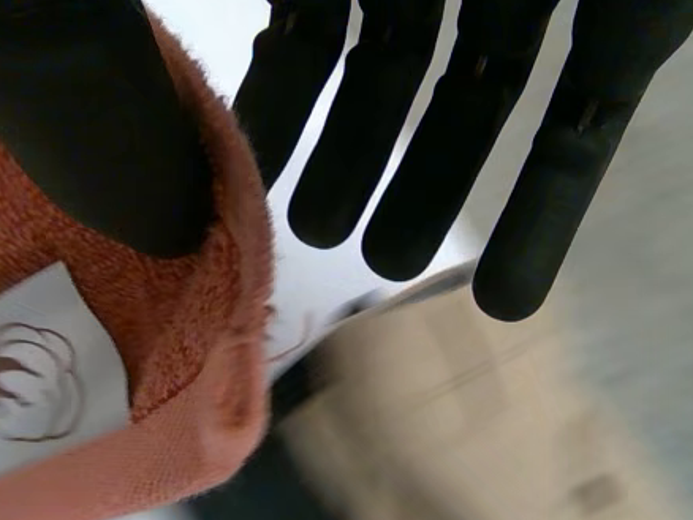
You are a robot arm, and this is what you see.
Of the point at column 170, row 15 and the point at column 348, row 438, the one nearer the lens is the point at column 348, row 438.
The distance from the camera to the point at column 314, row 463 is 28 cm.
The point at column 524, row 141 lies at roughly 57 cm from the camera.
